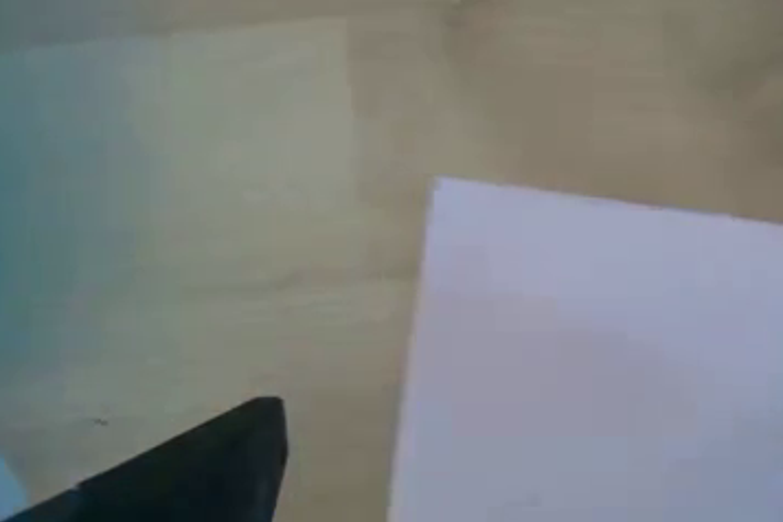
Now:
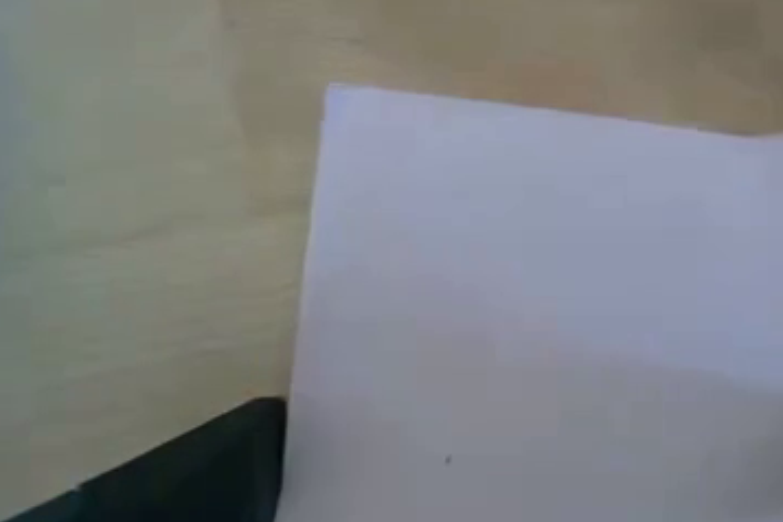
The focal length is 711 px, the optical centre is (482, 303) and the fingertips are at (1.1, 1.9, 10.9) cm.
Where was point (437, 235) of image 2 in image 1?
[527, 308]
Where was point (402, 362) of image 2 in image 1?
[494, 414]
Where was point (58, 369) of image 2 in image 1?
[192, 395]
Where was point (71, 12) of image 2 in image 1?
[224, 94]
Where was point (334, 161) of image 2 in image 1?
[441, 239]
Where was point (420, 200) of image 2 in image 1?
[513, 278]
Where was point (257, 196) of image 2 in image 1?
[371, 258]
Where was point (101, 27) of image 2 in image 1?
[249, 109]
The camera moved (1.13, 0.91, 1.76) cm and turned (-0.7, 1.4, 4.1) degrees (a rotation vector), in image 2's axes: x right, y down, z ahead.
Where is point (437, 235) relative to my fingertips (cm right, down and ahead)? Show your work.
Same point in image 1: (527, 308)
Lens distortion: small
Without the rotation = (527, 308) rotated by (0.7, -1.4, -4.1) degrees = (510, 297)
Parallax in x = 510 − 437 = 73 px
Pixels from centre = 510 − 482 = 28 px
Depth = (focal length × move right − pixels from centre × move ahead) / parallax = (711 × 1.13 − 28 × 1.76) / 73 = (803.43 − 49.28) / 73 = 754.15 / 73 = 10.3 cm
Right of the camera = (x − centre x) × depth / focal length = (437 − 482) × 10.3 / 711 = -0.7 cm
Down from the camera = (y − centre y) × depth / focal length = (235 − 303) × 10.3 / 711 = -1.0 cm
Offset = (right, down, depth) − fingertips = (-0.7, -1.0, 10.3) − (1.1, 1.9, 10.9) = (-1.8, -2.9, -0.6) cm
Between the fingers? no
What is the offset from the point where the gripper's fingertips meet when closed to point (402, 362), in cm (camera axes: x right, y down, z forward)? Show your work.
Same point in image 1: (494, 414)
Lens distortion: small
Without the rotation = (494, 414) rotated by (0.7, -1.4, -4.1) degrees = (484, 405)
Parallax in x = 484 − 402 = 82 px
Pixels from centre = 484 − 482 = 2 px
Depth = (focal length × move right − pixels from centre × move ahead) / parallax = (711 × 1.13 − 2 × 1.76) / 82 = (803.43 − 3.52) / 82 = 799.91 / 82 = 9.8 cm
Right of the camera = (x − centre x) × depth / focal length = (402 − 482) × 9.8 / 711 = -1.1 cm
Down from the camera = (y − centre y) × depth / focal length = (362 − 303) × 9.8 / 711 = 0.8 cm
Offset = (right, down, depth) − fingertips = (-1.1, 0.8, 9.8) − (1.1, 1.9, 10.9) = (-2.2, -1.1, -1.1) cm
Between the fingers? maybe
